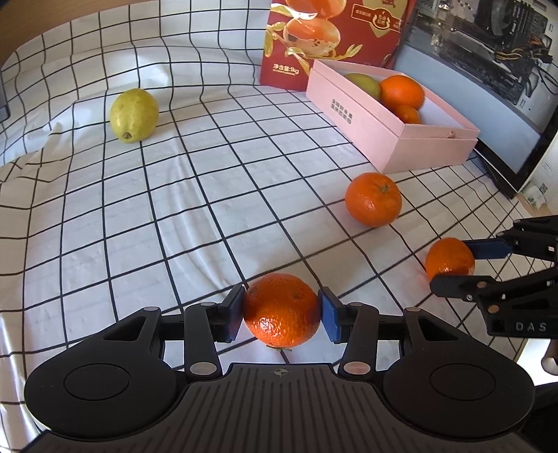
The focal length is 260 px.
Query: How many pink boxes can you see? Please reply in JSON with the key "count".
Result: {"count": 1}
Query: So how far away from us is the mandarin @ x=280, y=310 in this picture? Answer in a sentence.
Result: The distance between the lens and the mandarin @ x=280, y=310 is 12.4 centimeters.
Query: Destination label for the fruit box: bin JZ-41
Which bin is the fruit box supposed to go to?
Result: Bin JZ-41
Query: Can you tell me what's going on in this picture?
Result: A black robotic gripper is reaching around a round orange fruit on a cloth-covered table, with more fruit, a box and a second gripper nearby.
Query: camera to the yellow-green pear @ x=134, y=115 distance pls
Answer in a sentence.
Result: As far as I can tell, the yellow-green pear @ x=134, y=115 is 22.4 centimeters from the camera.
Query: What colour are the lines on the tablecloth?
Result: The lines on the tablecloth are black.
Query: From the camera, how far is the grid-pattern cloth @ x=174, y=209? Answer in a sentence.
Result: The grid-pattern cloth @ x=174, y=209 lies at roughly 20.7 centimeters from the camera.
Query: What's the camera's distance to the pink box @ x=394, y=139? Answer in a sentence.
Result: The distance between the lens and the pink box @ x=394, y=139 is 24.2 centimeters.
